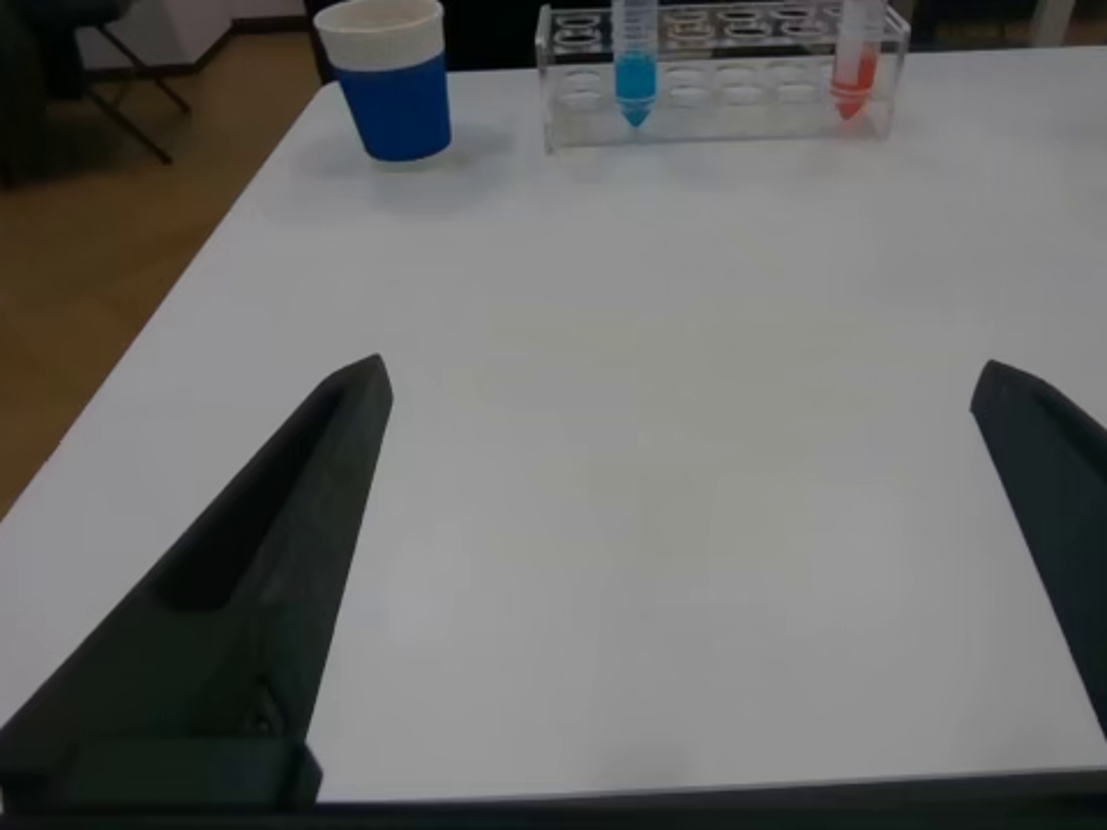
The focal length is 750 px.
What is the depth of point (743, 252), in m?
0.41
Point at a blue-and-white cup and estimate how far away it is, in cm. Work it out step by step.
Position in the image: (409, 127)
Edge pixels: (339, 83), (443, 76)
Size in the image = sqrt((443 - 339)^2 + (83 - 76)^2) = 104 px
True size: about 6.3 cm
Depth = focal length * true size / size in the image = 750 * 6.3 / 104 = 45.4 cm
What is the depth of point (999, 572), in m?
0.25
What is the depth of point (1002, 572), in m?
0.25
